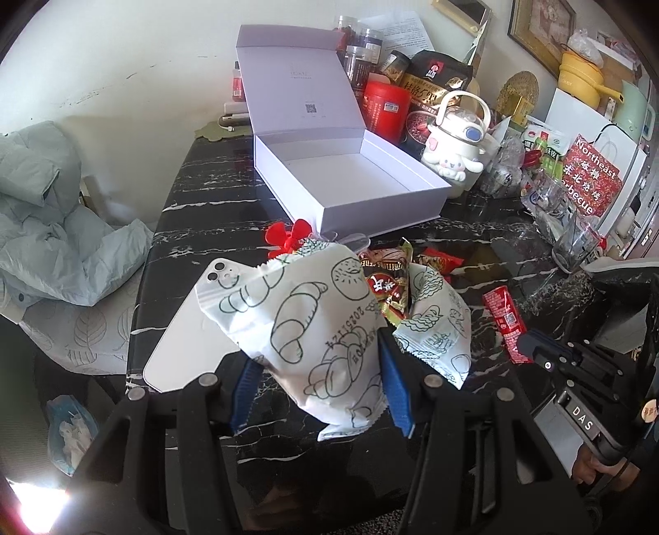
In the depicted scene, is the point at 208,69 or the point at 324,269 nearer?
the point at 324,269

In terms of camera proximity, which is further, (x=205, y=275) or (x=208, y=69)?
(x=208, y=69)

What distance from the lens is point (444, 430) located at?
0.05 metres

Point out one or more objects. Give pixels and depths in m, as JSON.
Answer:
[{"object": "white bread packet", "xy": [313, 325], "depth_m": 0.091}]

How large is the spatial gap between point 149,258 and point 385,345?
270mm

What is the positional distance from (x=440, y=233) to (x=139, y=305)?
0.39 m

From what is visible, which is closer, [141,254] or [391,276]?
[391,276]

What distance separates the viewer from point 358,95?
0.46m

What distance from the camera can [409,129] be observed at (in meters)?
0.50

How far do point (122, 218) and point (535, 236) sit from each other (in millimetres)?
1207

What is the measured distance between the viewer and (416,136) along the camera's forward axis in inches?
19.18

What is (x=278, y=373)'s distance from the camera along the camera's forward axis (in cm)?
8.7

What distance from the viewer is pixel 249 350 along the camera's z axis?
8.7 centimetres

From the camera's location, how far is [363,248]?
22.5cm

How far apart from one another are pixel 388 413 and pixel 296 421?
0.236 ft

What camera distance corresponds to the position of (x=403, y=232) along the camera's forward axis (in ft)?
1.08

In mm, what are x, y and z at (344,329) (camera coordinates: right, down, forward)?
(9, 26, 96)

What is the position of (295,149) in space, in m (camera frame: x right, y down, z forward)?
(-0.045, -0.199, 0.409)
